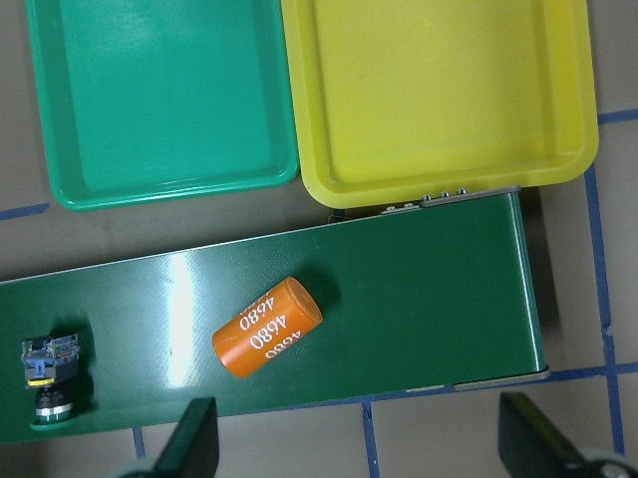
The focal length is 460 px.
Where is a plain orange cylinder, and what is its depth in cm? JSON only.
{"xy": [284, 314], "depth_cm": 36.3}
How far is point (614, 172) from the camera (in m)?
0.433
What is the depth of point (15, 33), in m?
0.476
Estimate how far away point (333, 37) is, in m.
0.447
